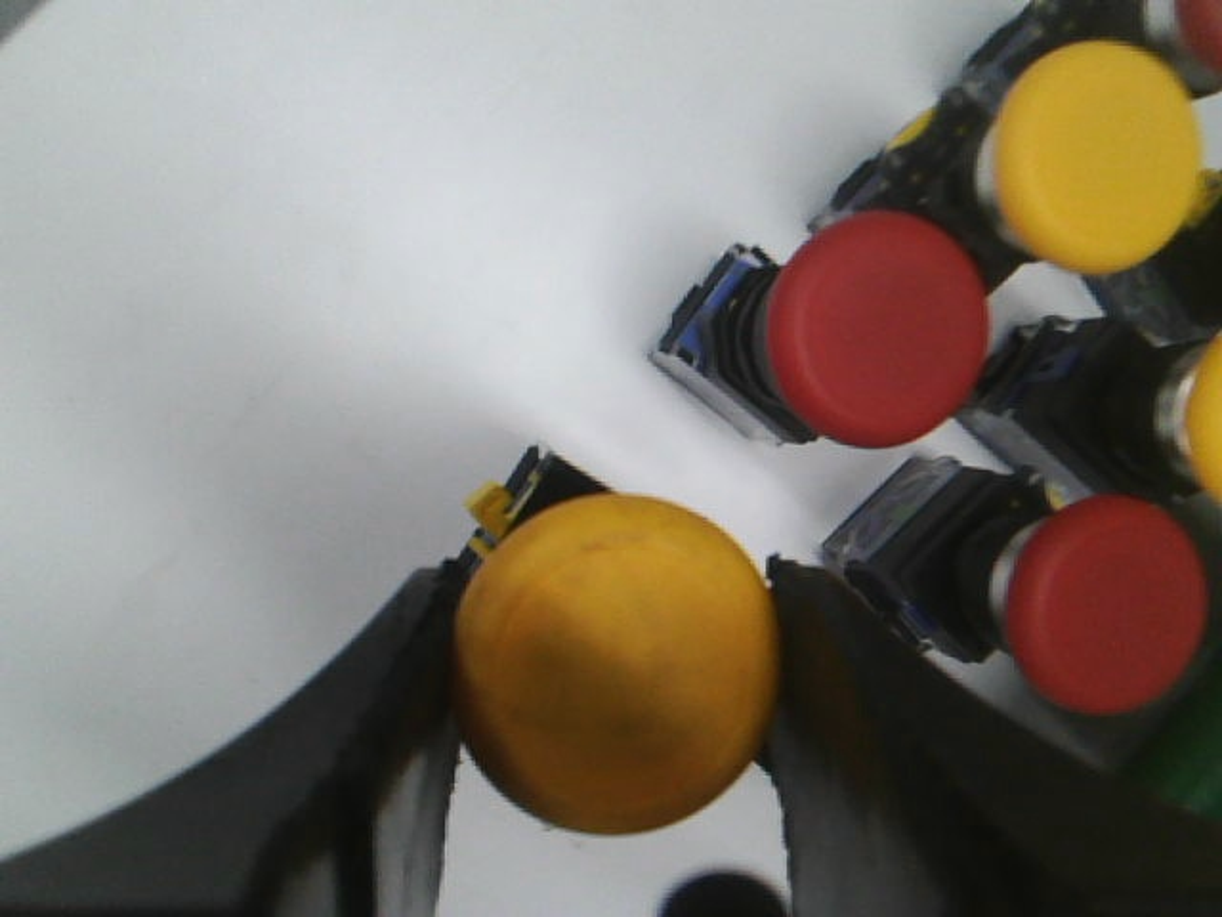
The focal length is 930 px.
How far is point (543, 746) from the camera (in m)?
0.11
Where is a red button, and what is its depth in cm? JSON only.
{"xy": [875, 306], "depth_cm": 15.1}
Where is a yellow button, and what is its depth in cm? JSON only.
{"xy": [1096, 142], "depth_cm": 15.8}
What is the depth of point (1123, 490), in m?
0.21
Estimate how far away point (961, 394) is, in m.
0.16
